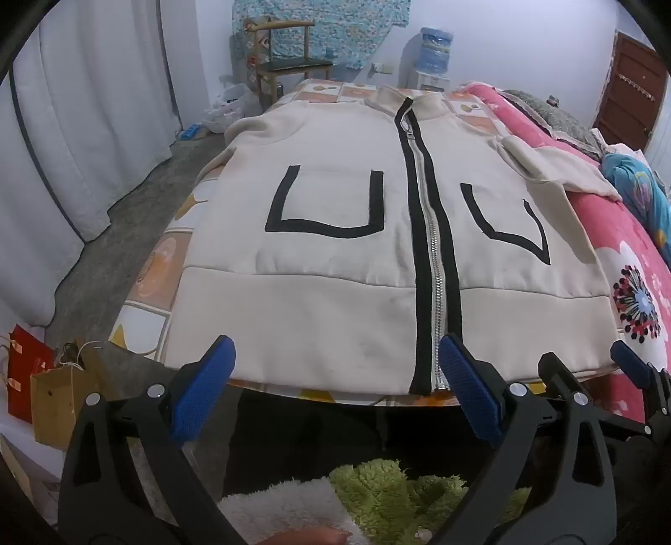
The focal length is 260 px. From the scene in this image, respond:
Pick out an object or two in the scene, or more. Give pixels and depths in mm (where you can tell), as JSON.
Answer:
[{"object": "wooden chair", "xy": [289, 63], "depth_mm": 1224}, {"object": "cream zip jacket", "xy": [335, 268], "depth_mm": 198}, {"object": "door", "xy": [629, 92]}, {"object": "black-edged silver zipper", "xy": [432, 252], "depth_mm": 206}, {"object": "water dispenser", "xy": [434, 55]}, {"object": "patterned board", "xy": [142, 302], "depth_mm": 186}]

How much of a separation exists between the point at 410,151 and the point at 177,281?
0.321 m

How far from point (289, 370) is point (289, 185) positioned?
184mm

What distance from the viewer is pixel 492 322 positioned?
176 millimetres

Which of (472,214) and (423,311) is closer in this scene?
(423,311)

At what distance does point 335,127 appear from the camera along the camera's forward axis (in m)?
0.352

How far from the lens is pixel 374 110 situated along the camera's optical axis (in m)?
0.416

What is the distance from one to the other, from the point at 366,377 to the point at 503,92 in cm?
99.2

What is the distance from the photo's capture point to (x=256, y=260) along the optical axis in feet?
0.675

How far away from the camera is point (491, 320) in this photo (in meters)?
0.177

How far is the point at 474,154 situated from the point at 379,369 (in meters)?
0.349

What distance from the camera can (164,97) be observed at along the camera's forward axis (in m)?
1.138

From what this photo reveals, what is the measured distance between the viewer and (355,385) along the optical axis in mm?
159

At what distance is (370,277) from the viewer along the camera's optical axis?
0.634 feet

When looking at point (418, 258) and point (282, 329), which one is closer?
point (282, 329)

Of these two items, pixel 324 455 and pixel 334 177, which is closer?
pixel 324 455

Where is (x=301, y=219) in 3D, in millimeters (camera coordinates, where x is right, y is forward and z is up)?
(-32, 228, 42)

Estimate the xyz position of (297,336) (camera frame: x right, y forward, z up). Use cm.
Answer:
(-2.8, 17.5, -4.9)
